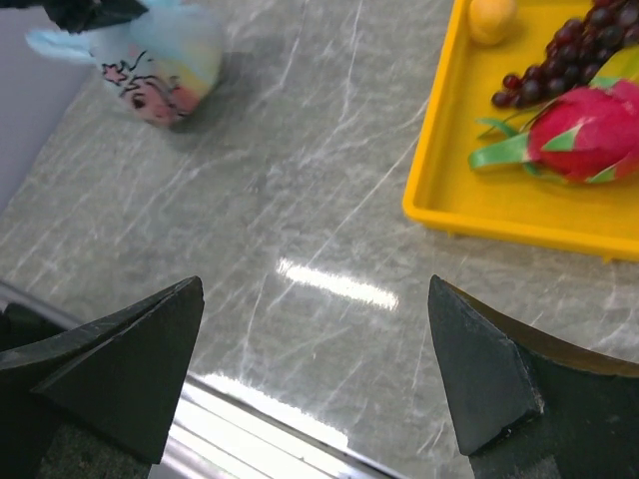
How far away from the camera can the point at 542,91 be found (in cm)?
44.5

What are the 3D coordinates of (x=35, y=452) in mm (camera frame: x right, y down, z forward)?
(-51, 38, 68)

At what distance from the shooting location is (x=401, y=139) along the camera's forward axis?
51.3 centimetres

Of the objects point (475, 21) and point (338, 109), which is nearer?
point (475, 21)

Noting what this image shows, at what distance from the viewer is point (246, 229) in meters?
0.537

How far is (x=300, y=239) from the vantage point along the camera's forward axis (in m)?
0.505

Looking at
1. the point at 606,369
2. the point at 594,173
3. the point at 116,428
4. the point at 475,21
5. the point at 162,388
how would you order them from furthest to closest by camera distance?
the point at 475,21, the point at 594,173, the point at 162,388, the point at 116,428, the point at 606,369

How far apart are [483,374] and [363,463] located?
13.83 inches

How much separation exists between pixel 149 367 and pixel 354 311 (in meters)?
0.355

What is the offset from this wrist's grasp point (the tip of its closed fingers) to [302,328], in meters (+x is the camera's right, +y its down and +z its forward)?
(-0.024, 0.088, 0.311)

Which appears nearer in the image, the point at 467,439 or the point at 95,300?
the point at 467,439

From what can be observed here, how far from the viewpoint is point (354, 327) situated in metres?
0.441

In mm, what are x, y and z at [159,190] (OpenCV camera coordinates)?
(-265, -75, 616)

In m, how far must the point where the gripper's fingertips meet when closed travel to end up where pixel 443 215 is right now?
0.276

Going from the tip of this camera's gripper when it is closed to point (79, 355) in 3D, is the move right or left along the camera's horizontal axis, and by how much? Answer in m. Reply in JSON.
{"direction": "left", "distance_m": 0.044}

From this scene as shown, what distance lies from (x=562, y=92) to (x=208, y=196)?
0.475 metres

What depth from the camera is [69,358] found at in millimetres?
75

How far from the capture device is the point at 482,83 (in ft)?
1.645

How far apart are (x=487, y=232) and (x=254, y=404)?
317 millimetres

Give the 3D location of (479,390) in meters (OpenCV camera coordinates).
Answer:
(0.038, 0.038, 0.098)

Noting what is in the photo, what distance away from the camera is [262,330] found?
47.5 centimetres

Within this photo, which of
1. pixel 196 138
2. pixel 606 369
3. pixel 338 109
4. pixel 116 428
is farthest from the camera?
pixel 196 138

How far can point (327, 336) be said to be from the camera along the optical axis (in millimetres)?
447

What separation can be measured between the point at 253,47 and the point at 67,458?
0.708 m

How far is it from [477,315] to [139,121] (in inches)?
29.11

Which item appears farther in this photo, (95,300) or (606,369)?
(95,300)

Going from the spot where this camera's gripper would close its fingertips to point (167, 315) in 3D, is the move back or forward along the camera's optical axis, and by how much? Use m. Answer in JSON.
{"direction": "back", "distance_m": 0.033}
